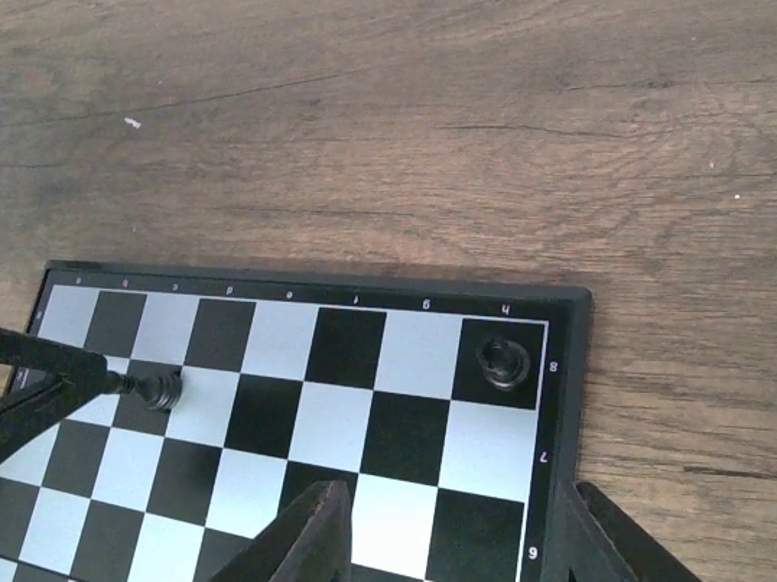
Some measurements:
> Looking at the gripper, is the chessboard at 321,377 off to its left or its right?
left
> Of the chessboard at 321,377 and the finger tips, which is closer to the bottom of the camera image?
the finger tips
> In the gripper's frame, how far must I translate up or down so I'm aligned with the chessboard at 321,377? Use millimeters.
down: 48
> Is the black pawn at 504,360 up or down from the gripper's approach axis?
down
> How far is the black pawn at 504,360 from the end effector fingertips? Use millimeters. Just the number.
93
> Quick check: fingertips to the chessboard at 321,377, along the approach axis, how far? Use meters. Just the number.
0.123
